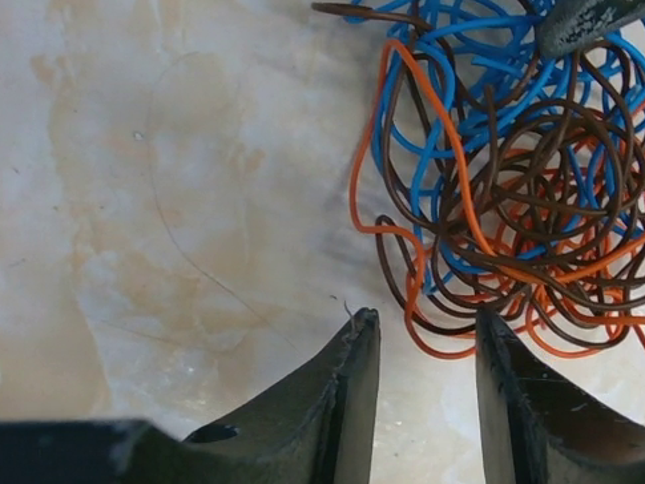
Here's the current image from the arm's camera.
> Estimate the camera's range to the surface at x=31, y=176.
161 mm
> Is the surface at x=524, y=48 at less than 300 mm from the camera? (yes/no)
yes
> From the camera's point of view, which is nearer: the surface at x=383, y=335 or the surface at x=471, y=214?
the surface at x=471, y=214
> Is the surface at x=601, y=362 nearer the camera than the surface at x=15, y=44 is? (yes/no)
no
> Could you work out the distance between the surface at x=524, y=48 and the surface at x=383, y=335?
94 mm
